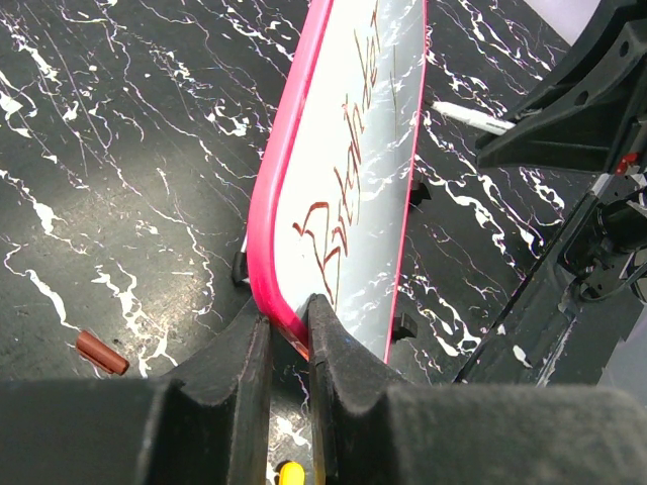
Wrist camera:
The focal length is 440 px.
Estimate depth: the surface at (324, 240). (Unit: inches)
6.1 inches
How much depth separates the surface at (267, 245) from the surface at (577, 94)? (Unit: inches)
6.3 inches
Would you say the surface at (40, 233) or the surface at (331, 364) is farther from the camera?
the surface at (40, 233)
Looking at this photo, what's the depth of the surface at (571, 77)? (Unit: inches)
10.9 inches
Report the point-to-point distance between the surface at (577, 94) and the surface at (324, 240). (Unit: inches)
8.0 inches
